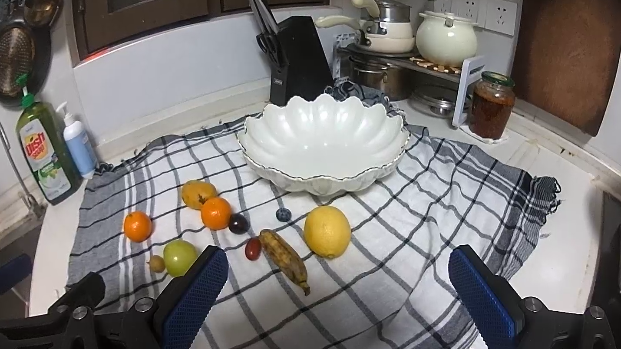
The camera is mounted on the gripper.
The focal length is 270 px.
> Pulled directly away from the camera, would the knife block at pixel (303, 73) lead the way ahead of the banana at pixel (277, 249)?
Yes.
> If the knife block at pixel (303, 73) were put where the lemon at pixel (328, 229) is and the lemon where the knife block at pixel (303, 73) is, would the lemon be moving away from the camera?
Yes.
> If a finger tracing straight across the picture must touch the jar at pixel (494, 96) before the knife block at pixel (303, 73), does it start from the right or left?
Right.
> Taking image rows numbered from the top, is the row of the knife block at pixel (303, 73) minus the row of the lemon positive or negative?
Negative.
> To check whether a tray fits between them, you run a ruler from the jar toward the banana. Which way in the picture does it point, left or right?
Left.
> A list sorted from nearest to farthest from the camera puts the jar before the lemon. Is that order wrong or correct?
Wrong.
